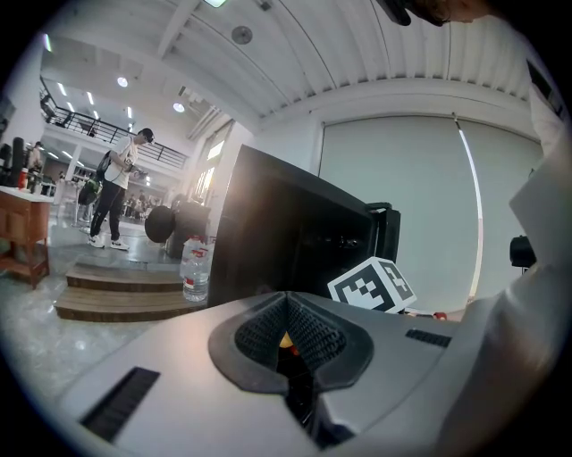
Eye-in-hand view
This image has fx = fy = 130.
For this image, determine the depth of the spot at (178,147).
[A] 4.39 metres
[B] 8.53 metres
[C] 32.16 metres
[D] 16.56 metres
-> [A] 4.39 metres
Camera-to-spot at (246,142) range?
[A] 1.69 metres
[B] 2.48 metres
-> [B] 2.48 metres
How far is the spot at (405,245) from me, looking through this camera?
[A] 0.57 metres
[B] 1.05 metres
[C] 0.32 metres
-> [B] 1.05 metres
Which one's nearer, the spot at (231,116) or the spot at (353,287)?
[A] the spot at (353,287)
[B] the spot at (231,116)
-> [A] the spot at (353,287)
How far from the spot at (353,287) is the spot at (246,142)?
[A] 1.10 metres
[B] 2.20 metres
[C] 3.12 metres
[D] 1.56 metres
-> [C] 3.12 metres
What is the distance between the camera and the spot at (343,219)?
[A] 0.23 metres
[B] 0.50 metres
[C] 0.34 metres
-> [C] 0.34 metres
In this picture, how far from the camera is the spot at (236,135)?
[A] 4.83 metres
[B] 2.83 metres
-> [B] 2.83 metres
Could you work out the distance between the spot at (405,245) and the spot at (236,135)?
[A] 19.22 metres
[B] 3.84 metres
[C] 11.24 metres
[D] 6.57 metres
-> [B] 3.84 metres
